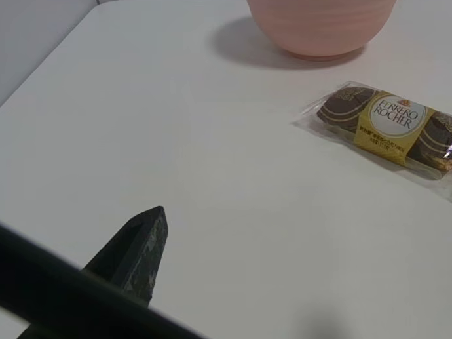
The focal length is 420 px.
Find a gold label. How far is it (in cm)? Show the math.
Location: (394, 117)
Edges: (361, 112), (417, 137)
Apparent span = sqrt((417 - 361)^2 + (137 - 112)^2) = 61 px
Real span ≈ 4.1 cm
Depth = focal length * real span / apparent span = 420 * 4.1 / 61 = 28.2 cm
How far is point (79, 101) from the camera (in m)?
0.357
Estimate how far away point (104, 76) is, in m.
0.391
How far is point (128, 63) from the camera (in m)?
0.410
